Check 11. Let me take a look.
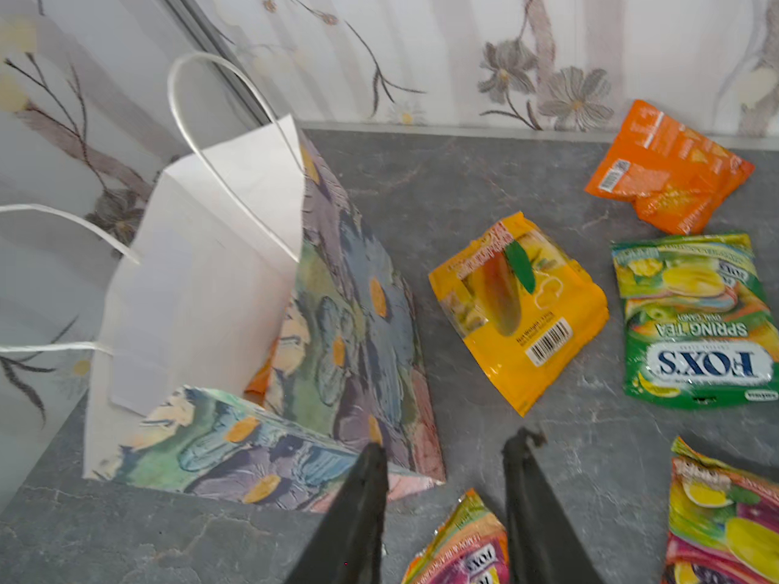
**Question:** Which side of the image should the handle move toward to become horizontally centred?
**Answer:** right

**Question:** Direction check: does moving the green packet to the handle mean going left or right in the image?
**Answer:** left

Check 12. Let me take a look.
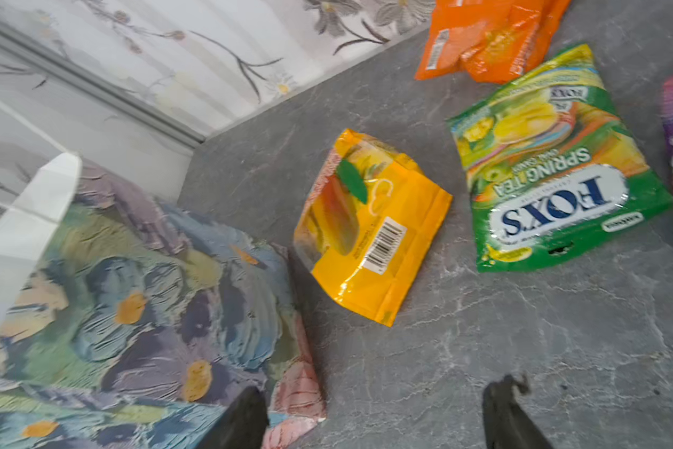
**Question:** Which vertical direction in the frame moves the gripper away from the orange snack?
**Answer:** down

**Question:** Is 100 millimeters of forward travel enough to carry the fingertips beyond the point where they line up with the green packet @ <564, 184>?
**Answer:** nope

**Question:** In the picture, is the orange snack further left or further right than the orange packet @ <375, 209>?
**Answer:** right

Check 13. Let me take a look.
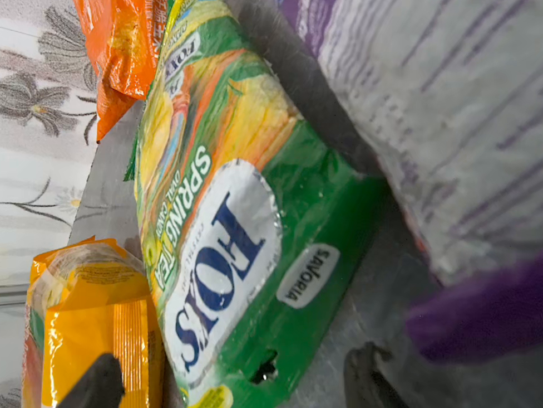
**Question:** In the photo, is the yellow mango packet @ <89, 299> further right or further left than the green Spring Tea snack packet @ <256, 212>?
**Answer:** left

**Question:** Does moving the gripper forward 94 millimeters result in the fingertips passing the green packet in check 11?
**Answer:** nope

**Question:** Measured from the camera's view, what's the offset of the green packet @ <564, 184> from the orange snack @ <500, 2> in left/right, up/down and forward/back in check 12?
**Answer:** 15 millimeters right; 171 millimeters down; 87 millimeters back

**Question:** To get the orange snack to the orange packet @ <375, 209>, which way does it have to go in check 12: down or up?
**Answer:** down

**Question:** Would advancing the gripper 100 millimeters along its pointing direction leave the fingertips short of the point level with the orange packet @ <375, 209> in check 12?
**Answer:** yep

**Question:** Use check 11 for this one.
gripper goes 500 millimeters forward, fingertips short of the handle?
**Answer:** nope

